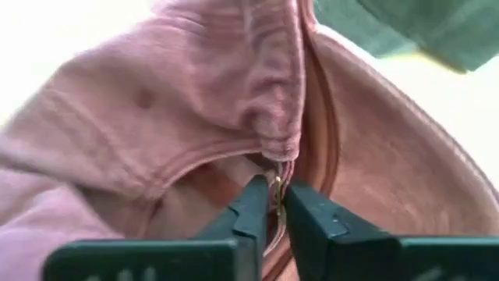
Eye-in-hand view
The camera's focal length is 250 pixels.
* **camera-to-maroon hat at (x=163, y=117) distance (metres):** 0.120
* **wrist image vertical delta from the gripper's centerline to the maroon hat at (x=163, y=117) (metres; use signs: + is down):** -0.024
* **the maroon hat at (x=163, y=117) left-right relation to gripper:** left
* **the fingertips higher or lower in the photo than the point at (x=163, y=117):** lower
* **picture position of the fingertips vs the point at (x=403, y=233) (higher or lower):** higher
